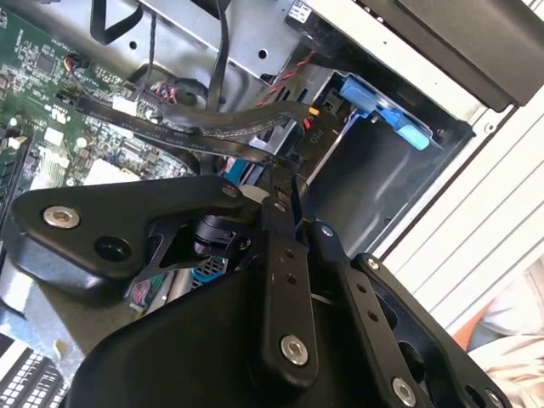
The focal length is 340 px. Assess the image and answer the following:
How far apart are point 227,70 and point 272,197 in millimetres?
192

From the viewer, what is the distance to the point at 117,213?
0.255ft

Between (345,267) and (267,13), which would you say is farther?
(267,13)

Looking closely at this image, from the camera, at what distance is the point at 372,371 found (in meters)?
0.067

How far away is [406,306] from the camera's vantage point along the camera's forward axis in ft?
0.335

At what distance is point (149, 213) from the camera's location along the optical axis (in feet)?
0.273

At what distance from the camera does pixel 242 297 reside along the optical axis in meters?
0.081

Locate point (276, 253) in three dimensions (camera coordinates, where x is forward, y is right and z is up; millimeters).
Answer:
(89, 1, -13)

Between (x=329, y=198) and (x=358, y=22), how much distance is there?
0.458 ft

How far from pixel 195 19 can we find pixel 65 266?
16.4cm

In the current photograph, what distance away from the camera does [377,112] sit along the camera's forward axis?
18.0 centimetres

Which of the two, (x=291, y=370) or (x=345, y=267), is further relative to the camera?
(x=345, y=267)

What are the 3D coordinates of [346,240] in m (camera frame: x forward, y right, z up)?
(0.205, 0.046, -0.023)

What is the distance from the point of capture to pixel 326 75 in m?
0.149

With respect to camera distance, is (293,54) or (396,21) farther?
(293,54)

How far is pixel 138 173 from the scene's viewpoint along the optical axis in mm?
299

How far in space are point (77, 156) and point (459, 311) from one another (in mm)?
464
